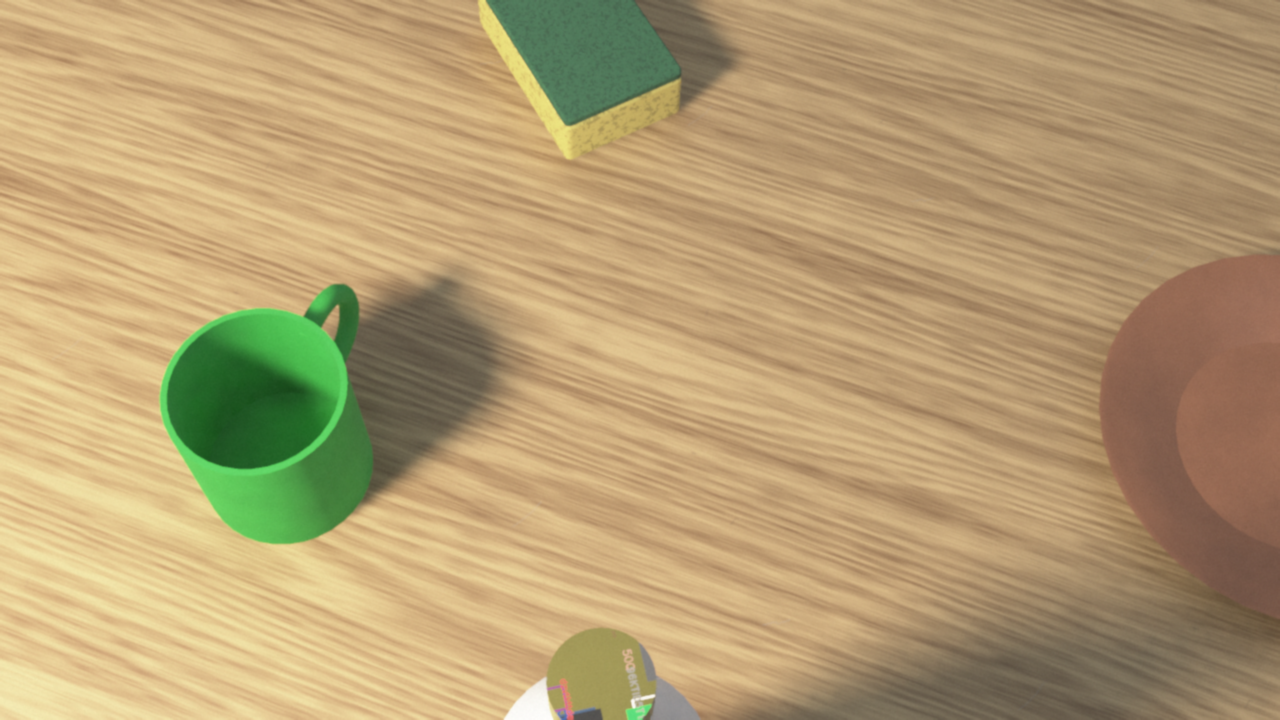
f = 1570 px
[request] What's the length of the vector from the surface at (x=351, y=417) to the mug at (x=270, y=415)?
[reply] around 8.8 cm
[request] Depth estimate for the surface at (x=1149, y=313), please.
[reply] around 80.3 cm
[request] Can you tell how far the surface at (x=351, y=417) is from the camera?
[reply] around 71.4 cm
